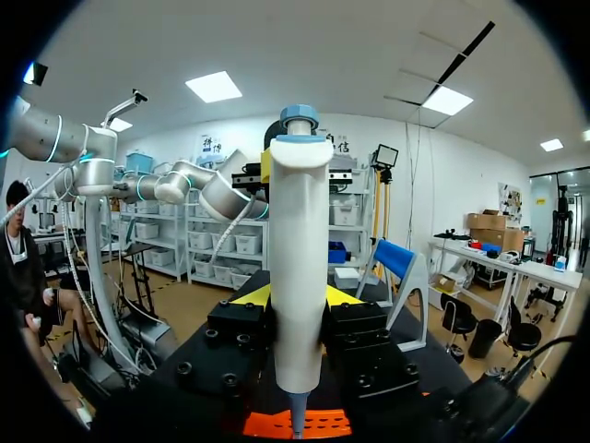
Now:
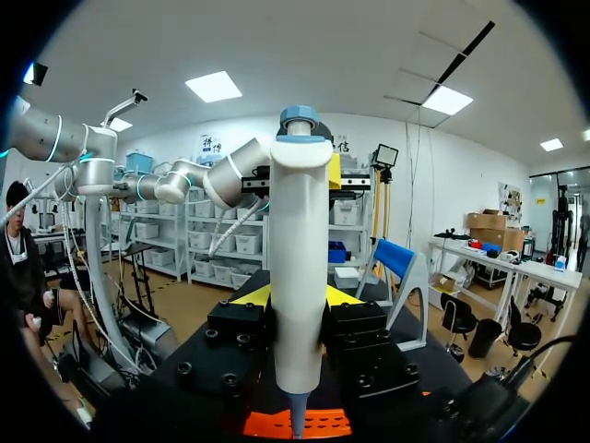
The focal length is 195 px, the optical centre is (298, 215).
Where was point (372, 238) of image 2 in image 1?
[372, 238]
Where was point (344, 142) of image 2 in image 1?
[344, 142]
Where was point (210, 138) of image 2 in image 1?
[210, 139]
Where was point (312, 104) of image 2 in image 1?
[313, 104]
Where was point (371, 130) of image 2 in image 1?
[371, 130]
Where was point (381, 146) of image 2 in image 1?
[381, 146]
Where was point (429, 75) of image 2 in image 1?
[429, 75]
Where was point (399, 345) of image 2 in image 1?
[399, 345]
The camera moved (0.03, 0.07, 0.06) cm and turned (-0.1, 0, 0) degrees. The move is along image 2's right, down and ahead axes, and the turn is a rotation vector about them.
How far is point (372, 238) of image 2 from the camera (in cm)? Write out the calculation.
In image 1: (372, 238)
Lens distortion: small
Without the rotation = (372, 238) rotated by (0.1, 0, 0) degrees = (372, 238)
Shift in x = 372 - 372 = 0 px, too small to triangulate
Depth by eye ≈ 196.8 cm
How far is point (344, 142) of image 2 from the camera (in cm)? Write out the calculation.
In image 1: (344, 142)
Lens distortion: small
Without the rotation = (344, 142) rotated by (0.1, 0, 0) degrees = (344, 142)
Shift in x = 344 - 344 = 0 px, too small to triangulate
Depth by eye ≈ 266.7 cm
